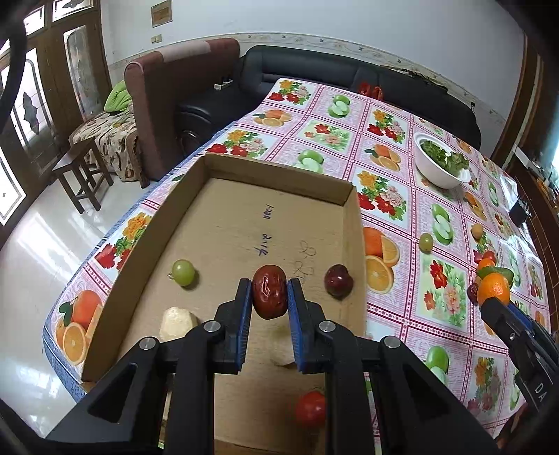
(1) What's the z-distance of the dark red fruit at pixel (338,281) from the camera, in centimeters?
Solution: 18.5 centimeters from the camera.
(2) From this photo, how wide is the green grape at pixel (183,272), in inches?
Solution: About 1.0 inches, judging by the image.
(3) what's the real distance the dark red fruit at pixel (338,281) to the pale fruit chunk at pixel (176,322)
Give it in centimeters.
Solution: Around 14.2 centimeters, point to point.
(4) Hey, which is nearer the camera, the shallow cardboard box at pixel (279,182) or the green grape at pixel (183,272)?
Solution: the green grape
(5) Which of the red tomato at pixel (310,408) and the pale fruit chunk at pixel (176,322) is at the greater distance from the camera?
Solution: I'd go with the pale fruit chunk.
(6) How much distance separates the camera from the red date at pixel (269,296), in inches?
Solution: Roughly 4.3 inches.
